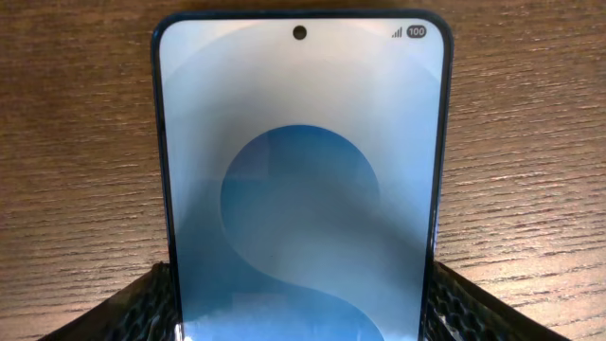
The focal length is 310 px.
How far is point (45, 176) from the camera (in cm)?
9.6
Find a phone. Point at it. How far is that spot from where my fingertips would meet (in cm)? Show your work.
Where the fingertips would meet: pixel (300, 280), depth ≈ 9.5 cm
Phone: pixel (301, 94), depth ≈ 7.8 cm
Ahead = object depth - fingertip depth = 7.8 - 9.5 = -1.7 cm
Right of the fingertips ≈ 0.0 cm
Down from the fingertips ≈ -5.3 cm
Total distance = √(ahead² + right² + down²) = √((-1.7)² + 0.0² + (-5.3)²) = 5.6 cm
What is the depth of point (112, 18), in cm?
8.6
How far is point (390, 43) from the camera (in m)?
0.075
